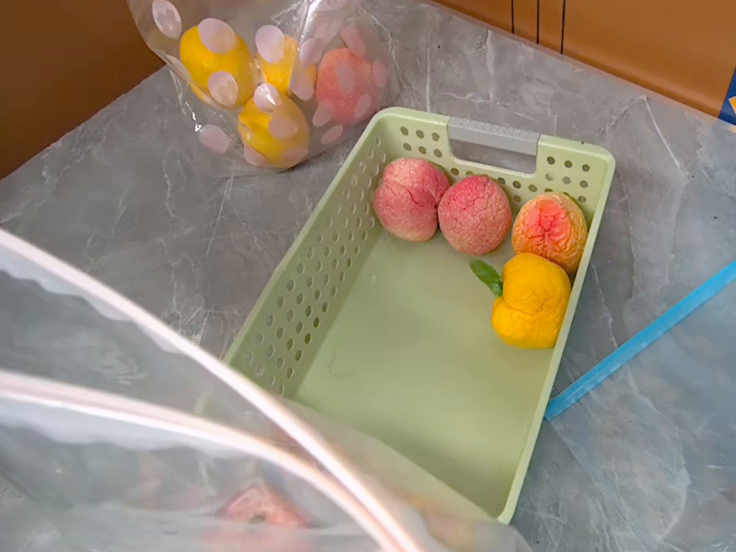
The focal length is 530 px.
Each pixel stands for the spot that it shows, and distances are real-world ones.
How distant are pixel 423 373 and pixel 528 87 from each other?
342 mm

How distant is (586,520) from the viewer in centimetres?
32.6

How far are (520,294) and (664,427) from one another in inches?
5.63

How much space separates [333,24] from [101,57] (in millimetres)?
397

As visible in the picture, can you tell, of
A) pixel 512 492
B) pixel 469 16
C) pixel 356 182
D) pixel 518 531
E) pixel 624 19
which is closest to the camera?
pixel 512 492

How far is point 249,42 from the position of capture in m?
0.48

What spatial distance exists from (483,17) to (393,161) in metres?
0.32

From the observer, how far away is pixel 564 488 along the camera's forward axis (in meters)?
0.34

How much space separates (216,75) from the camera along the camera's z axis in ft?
1.65

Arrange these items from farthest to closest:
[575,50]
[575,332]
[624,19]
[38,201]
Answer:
1. [38,201]
2. [575,50]
3. [624,19]
4. [575,332]

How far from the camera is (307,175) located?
59.2 centimetres

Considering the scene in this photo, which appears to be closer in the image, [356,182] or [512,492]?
[512,492]

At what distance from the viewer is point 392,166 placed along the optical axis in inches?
18.79

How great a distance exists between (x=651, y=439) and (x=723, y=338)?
4.08 inches

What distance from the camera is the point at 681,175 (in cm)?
47.0

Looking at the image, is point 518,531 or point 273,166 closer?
point 518,531

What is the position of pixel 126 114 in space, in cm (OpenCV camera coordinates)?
(-26.0, -16.5, 71.8)

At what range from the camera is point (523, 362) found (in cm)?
40.4

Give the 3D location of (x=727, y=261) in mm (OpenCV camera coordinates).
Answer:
(311, -15, 406)

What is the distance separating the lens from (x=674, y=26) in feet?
1.68

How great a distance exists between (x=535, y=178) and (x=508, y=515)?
0.901ft

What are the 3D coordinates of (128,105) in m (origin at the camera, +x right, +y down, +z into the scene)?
(-0.261, -0.177, 0.728)
